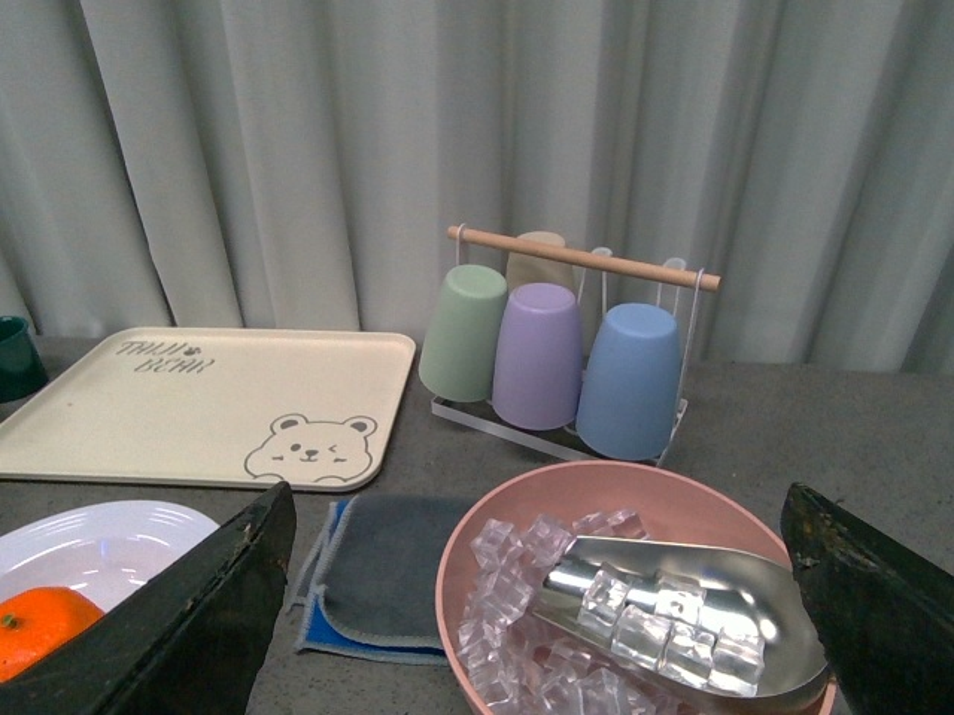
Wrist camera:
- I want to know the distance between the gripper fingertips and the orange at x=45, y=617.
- 37.2 cm
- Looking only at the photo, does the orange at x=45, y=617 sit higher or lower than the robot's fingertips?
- lower
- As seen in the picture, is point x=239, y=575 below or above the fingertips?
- below
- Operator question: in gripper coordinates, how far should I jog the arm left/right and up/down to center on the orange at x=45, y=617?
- left 25.8 cm; down 22.6 cm
